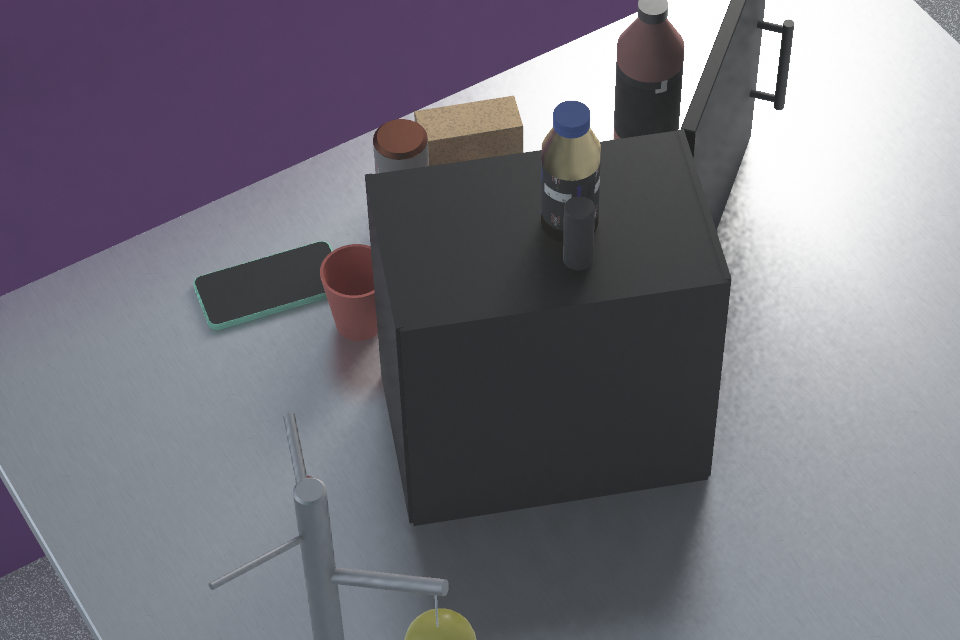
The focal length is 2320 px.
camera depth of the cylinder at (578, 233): 1.90 m
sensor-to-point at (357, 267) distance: 2.25 m
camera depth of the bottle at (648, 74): 2.31 m
